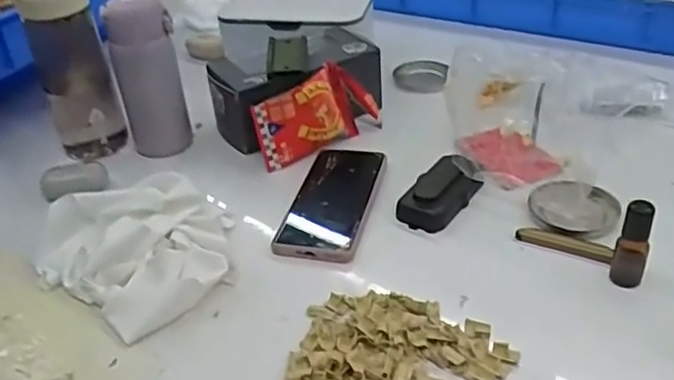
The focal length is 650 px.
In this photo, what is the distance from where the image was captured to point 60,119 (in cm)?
73.1

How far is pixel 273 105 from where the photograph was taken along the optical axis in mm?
678

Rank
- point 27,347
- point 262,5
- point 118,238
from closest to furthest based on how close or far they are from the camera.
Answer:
point 27,347 → point 118,238 → point 262,5

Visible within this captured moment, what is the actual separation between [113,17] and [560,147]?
472 millimetres

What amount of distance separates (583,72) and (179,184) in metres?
0.415

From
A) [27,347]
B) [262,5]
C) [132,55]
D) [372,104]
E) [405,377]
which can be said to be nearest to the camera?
[405,377]

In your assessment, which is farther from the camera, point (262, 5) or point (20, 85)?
point (262, 5)

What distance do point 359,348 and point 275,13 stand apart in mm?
539

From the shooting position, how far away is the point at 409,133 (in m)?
0.741

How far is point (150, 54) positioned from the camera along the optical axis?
2.196 feet

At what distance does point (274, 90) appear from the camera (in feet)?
2.273

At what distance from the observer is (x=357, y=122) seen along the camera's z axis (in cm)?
76.5

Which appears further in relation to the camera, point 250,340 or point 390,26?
point 390,26

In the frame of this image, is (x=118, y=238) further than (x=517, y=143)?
No

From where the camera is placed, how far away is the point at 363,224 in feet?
1.970

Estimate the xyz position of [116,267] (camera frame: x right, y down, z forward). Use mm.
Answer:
(-187, 66, 550)

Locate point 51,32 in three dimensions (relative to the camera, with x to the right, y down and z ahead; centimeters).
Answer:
(-29.9, -16.5, 68.0)

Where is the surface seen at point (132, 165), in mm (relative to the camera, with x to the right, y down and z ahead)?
(-231, -28, 736)

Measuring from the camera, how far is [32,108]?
0.782m

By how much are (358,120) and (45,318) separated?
402mm

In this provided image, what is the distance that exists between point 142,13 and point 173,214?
0.212 metres

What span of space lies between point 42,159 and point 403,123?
44.2 centimetres

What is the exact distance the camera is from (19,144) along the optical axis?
2.587ft
